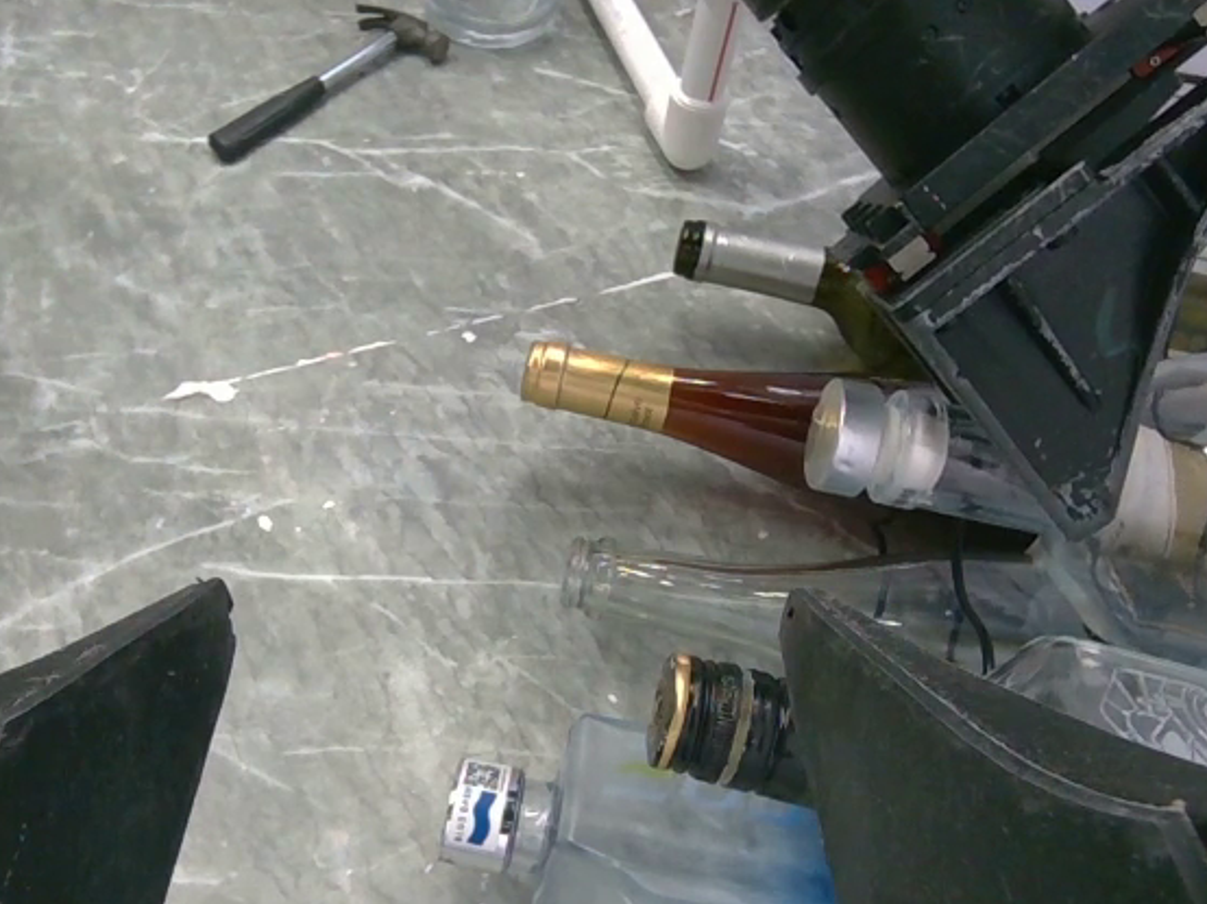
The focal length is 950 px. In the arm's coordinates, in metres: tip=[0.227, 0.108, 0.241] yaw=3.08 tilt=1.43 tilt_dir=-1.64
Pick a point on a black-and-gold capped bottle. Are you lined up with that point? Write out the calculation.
Black-and-gold capped bottle: pixel (720, 719)
Spot straight below the gripper: (487, 842)
Gap right in the picture ≈ 0.053 m
Gap up in the picture ≈ 0.008 m
Picture right, in the arm's axes = (cos(yaw), sin(yaw)) = (cos(3.08), sin(3.08)) = (-0.998, 0.062)
Picture up, in the arm's axes = (-sin(yaw), cos(yaw)) = (-0.062, -0.998)
Move = gap right × picture right + gap up × picture up = 0.053 × (-0.998, 0.062) + 0.008 × (-0.062, -0.998) = (-0.053, -0.005) m
Goal = tip + move = (0.227, 0.108) + (-0.053, -0.005) = (0.174, 0.103) m
Length of the move = √((-0.053)² + (-0.005)²) = 0.053 m
Lined up (within 0.02 m)? 0.053 ≥ 0.02, so no
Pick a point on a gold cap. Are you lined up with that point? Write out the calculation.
Gold cap: pixel (600, 384)
Spot straight below the gripper: (487, 842)
Gap right in the picture ≈ 0.043 m
Gap up in the picture ≈ 0.188 m
Picture right, in the arm's axes = (cos(yaw), sin(yaw)) = (cos(3.08), sin(3.08)) = (-0.998, 0.062)
Picture up, in the arm's axes = (-sin(yaw), cos(yaw)) = (-0.062, -0.998)
Move = gap right × picture right + gap up × picture up = 0.043 × (-0.998, 0.062) + 0.188 × (-0.062, -0.998) = (-0.055, -0.185) m
Goal = tip + move = (0.227, 0.108) + (-0.055, -0.185) = (0.172, -0.077) m
Length of the move = √((-0.055)² + (-0.185)²) = 0.193 m
Lined up (within 0.02 m)? 0.193 ≥ 0.02, so no
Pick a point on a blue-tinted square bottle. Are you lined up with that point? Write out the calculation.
Blue-tinted square bottle: pixel (665, 870)
Spot straight below the gripper: (487, 842)
Gap right in the picture ≈ 0.053 m
Gap up in the picture ≈ -0.011 m
Picture right, in the arm's axes = (cos(yaw), sin(yaw)) = (cos(3.08), sin(3.08)) = (-0.998, 0.062)
Picture up, in the arm's axes = (-sin(yaw), cos(yaw)) = (-0.062, -0.998)
Move = gap right × picture right + gap up × picture up = 0.053 × (-0.998, 0.062) + (-0.011) × (-0.062, -0.998) = (-0.052, 0.014) m
Goal = tip + move = (0.227, 0.108) + (-0.052, 0.014) = (0.175, 0.122) m
Length of the move = √((-0.052)² + 0.014²) = 0.054 m
Lined up (within 0.02 m)? 0.054 ≥ 0.02, so no
